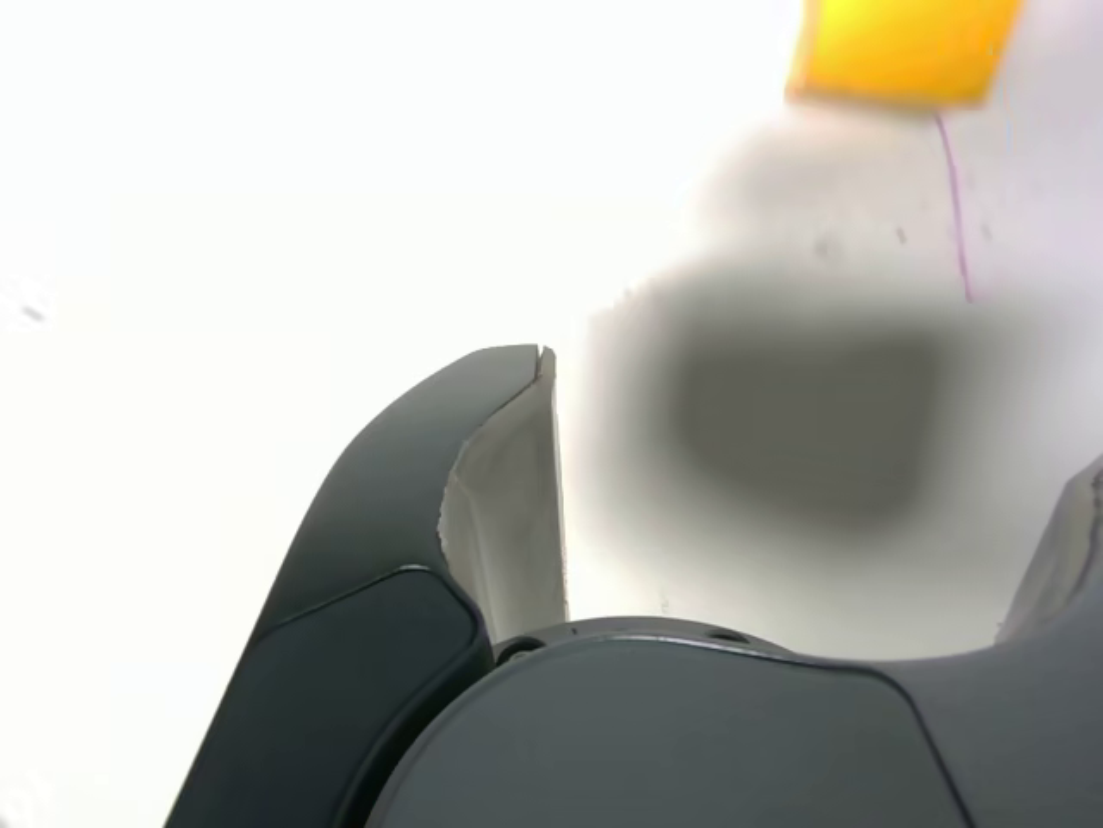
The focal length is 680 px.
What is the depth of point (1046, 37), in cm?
17.2
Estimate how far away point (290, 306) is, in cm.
24.5
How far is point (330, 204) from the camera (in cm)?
22.7
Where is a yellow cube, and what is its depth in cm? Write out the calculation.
Pixel: (909, 52)
Endpoints: (798, 53), (1000, 53)
Apparent size = 1000 - 798 = 202 px
Actual size: about 4.2 cm
Depth = focal length * actual size / apparent size = 680 * 4.2 / 202 = 14.1 cm
